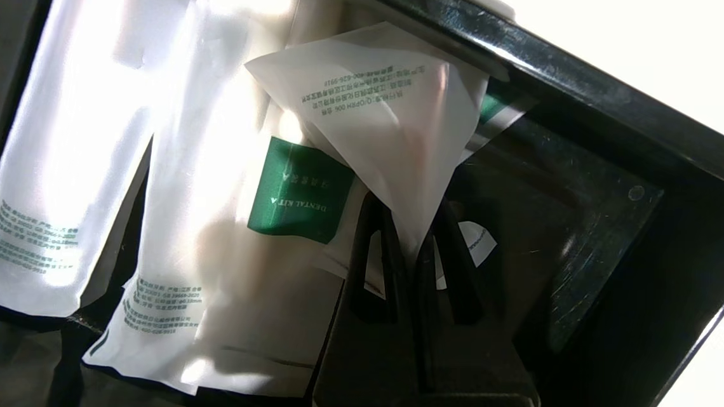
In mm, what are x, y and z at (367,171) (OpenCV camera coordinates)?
(1, -9, 114)

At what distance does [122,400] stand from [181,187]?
2.80 inches

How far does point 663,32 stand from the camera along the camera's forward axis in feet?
0.40

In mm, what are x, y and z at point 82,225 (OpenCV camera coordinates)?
(-88, 7, 131)

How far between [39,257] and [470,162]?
13.8 cm

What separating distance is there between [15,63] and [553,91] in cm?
14.8

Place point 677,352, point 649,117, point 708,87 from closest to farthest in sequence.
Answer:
1. point 649,117
2. point 677,352
3. point 708,87

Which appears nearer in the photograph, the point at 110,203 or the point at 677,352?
the point at 677,352

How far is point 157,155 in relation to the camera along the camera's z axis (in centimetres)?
13.1

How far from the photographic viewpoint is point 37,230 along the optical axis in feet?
0.41

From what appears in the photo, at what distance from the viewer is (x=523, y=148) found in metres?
0.13

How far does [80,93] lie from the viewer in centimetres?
12.5

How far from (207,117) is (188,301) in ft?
0.19

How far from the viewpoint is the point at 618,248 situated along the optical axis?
0.13 meters

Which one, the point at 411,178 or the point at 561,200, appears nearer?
the point at 411,178

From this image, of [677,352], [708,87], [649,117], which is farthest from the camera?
[708,87]

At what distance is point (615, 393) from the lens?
0.11 meters

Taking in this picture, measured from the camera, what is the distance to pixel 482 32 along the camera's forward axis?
0.08 m

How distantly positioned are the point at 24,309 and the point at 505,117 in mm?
164

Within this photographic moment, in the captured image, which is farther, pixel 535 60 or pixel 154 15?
pixel 154 15

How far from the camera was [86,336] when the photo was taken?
14.8 centimetres

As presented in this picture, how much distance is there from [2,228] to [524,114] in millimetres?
163

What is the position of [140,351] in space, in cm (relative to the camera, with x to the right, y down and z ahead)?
(-7.1, 4.7, 13.1)
